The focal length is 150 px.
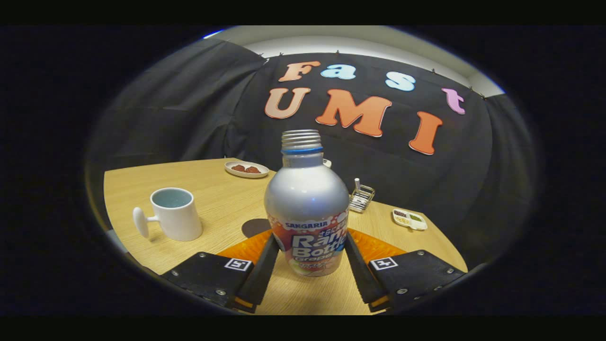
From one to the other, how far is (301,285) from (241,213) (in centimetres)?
24.2

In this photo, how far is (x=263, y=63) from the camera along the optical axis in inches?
32.02

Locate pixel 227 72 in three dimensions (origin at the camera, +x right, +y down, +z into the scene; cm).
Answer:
(-50.4, -75.5, 65.5)

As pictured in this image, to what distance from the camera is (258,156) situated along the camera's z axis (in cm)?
98.1

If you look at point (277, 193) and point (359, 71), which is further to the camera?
point (359, 71)

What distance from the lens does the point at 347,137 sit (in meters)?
0.77

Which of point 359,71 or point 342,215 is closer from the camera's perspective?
point 342,215

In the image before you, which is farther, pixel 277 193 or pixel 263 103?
pixel 263 103

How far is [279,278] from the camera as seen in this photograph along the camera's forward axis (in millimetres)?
175

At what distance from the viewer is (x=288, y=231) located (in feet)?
0.33

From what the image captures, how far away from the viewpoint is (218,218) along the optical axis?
290mm

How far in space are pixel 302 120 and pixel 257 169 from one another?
415 mm

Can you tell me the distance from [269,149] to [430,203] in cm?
104.7

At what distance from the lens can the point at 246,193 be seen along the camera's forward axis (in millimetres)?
456

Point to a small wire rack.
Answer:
[361, 196]

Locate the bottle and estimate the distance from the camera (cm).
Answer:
[307,209], 9.1 cm

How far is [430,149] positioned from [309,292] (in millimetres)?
861

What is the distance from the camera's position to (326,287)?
0.17 metres

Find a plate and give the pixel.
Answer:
[246, 169]

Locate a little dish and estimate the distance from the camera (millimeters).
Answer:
(409, 219), 489 millimeters

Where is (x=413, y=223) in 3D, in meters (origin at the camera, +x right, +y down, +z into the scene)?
(0.400, 0.201, 0.461)

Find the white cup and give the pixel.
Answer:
[173, 213]
